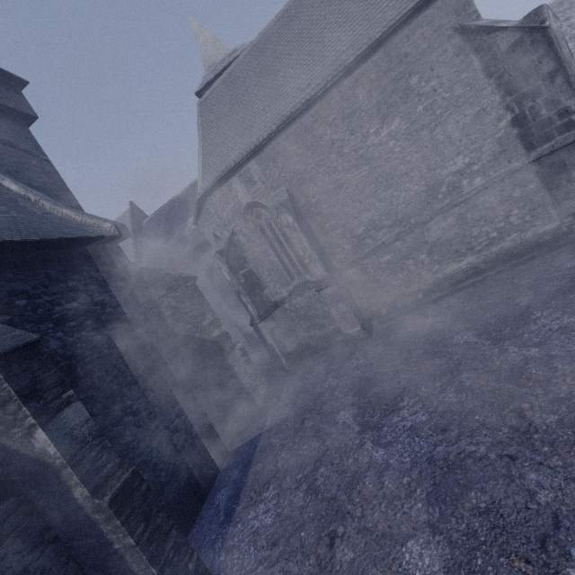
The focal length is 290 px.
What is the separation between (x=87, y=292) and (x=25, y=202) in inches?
149

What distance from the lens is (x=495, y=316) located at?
22.3 ft

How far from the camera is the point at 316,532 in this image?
4422 millimetres

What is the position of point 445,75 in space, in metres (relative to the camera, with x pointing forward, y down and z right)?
(8.11, -5.99, 4.45)

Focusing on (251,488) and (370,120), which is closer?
(251,488)

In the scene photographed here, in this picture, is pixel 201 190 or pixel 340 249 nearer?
pixel 340 249

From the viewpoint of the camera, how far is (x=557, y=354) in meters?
4.84

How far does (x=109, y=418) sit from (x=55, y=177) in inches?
400

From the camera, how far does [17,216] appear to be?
7125 mm

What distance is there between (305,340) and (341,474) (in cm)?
683

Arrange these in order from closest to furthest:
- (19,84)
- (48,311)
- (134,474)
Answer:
(134,474)
(48,311)
(19,84)

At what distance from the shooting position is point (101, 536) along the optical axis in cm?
417

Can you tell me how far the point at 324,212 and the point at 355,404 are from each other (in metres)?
6.48

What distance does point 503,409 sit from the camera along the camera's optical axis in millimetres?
4492

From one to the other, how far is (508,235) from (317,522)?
29.9 ft

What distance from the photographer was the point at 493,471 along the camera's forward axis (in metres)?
3.77

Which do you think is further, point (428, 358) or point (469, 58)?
point (469, 58)

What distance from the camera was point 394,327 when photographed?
942 cm

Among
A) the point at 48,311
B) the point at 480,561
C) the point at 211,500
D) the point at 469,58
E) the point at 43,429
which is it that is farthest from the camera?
the point at 469,58

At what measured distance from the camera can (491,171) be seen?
331 inches

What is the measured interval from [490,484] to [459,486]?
37 cm

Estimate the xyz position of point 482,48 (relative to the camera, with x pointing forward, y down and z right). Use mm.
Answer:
(7602, -6307, 5167)

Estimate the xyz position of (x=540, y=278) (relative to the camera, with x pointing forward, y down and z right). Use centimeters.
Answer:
(719, -24, 632)
